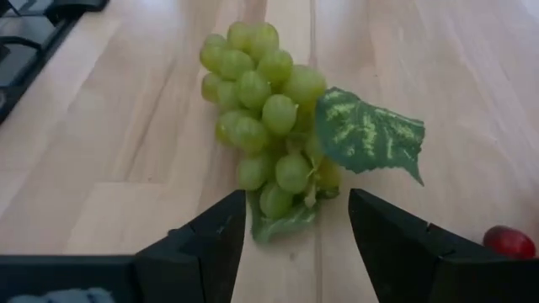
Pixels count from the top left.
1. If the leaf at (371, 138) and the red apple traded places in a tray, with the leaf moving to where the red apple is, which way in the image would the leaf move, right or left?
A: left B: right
B: right
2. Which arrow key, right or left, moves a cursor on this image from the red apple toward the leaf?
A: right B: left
B: left
